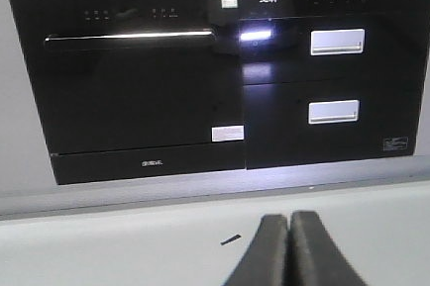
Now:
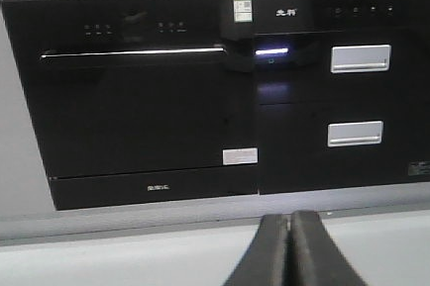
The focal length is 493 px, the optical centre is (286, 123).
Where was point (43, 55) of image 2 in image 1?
[46, 39]
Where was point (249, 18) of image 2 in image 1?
[234, 4]
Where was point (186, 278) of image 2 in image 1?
[179, 244]
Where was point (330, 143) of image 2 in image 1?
[311, 121]
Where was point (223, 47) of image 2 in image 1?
[211, 31]
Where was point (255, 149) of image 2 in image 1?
[241, 127]
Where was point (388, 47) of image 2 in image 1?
[362, 31]
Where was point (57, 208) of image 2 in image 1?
[58, 183]
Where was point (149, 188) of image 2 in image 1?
[143, 164]
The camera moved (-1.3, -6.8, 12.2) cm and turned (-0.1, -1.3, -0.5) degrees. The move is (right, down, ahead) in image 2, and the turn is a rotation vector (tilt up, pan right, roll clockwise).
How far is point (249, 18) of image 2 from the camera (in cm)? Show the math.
Match in image 1: (234, 4)
Lens distortion: small
Without the rotation = (234, 4) rotated by (0.1, 1.3, 0.5) degrees = (246, 3)
Parallax in y = 3 - 18 = -15 px
Pixels from centre = 3 - 123 = -120 px
Depth = (focal length × move down - pixels from centre × move ahead) / parallax = (493 × (-6.8) - (-120) × 12.2) / (-15) = (-3352.4 - (-1464)) / (-15) = -1888.4 / (-15) = 125.9 cm
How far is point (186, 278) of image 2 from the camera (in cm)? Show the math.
Match in image 1: (179, 244)
Lens distortion: small
Without the rotation = (179, 244) rotated by (0.1, 1.3, 0.5) degrees = (190, 242)
Parallax in y = 242 - 278 = -36 px
Pixels from centre = 242 - 123 = 119 px
Depth = (focal length × move down - pixels from centre × move ahead) / parallax = (493 × (-6.8) - 119 × 12.2) / (-36) = (-3352.4 - 1451.8) / (-36) = -4804.2 / (-36) = 133.4 cm
